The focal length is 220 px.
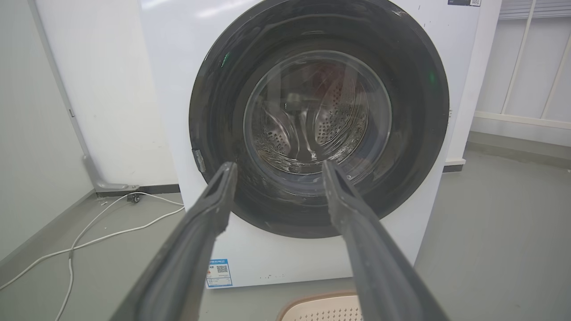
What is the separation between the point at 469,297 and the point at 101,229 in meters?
1.354

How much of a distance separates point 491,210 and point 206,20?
1.239 m

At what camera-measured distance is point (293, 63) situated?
0.410 m

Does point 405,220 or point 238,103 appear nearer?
point 238,103

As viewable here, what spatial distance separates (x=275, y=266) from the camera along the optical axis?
23.50 inches

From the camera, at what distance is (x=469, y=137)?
1.537 meters

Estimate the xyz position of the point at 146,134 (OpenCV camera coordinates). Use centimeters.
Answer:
(-64.4, -9.2, 102.2)

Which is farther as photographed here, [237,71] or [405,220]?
[405,220]

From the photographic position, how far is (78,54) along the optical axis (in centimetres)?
86.0

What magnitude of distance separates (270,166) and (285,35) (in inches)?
10.82

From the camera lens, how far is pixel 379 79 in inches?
16.18

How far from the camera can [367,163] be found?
507 mm

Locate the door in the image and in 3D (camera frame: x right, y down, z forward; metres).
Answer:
(319, 117), at (0.080, -0.082, 0.496)

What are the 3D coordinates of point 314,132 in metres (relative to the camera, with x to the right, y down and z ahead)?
(0.072, -0.050, 0.512)

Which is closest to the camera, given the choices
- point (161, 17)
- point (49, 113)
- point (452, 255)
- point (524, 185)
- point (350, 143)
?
point (161, 17)

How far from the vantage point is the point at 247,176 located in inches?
18.26

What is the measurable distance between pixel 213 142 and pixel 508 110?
1980 millimetres

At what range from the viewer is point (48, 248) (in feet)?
2.690
